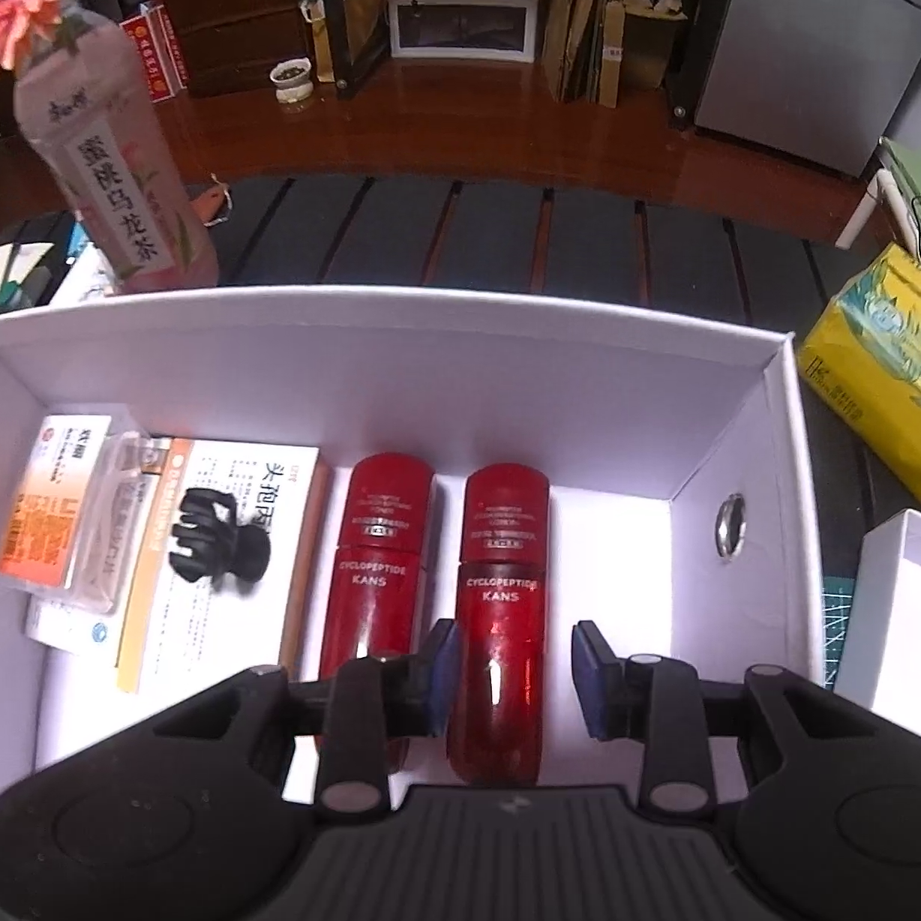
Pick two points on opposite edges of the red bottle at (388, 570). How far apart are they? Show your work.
True size ≈ 3.2 cm
Opposite edges: (334, 562), (425, 576)
Size in pixels = √((425 − 334)² + (576 − 562)²) = 92 px
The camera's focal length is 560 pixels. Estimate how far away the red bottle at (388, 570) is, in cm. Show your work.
Depth = focal length × true size / size in pixels = 560 × 3.2 / 92 = 19.5 cm
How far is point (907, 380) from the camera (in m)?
0.20
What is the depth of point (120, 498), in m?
0.18
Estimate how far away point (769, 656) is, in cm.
12.3
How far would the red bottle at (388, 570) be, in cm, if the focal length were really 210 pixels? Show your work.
Depth = focal length × true size / size in pixels = 210 × 3.2 / 92 = 7.3 cm
